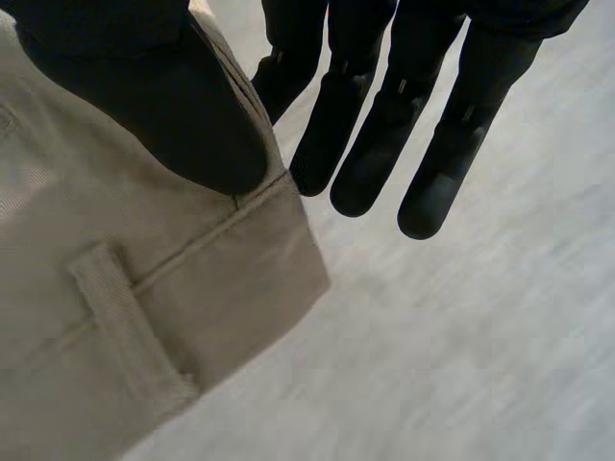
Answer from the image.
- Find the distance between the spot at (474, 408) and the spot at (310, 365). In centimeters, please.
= 23.8
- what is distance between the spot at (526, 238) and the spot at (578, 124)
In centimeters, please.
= 26.1
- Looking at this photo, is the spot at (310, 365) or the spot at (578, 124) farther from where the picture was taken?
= spot at (578, 124)
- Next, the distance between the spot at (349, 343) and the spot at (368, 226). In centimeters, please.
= 18.1
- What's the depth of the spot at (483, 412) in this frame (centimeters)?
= 52.8
